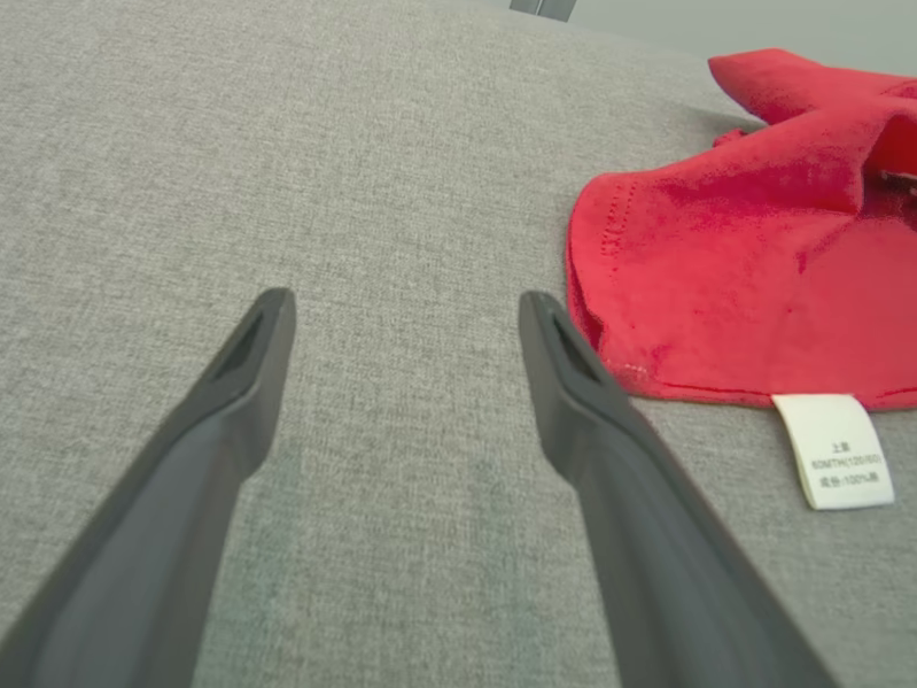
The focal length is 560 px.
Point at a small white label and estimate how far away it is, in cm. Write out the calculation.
Pixel: (838, 450)
Opposite edges: (818, 394), (854, 507)
Size in pixels = √((854 − 818)² + (507 − 394)²) = 119 px
Physical size ≈ 3.1 cm
Distance = focal length × physical size / size in pixels = 560 × 3.1 / 119 = 14.6 cm
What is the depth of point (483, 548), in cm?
12.7
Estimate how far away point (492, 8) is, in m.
0.344
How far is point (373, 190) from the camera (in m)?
0.197
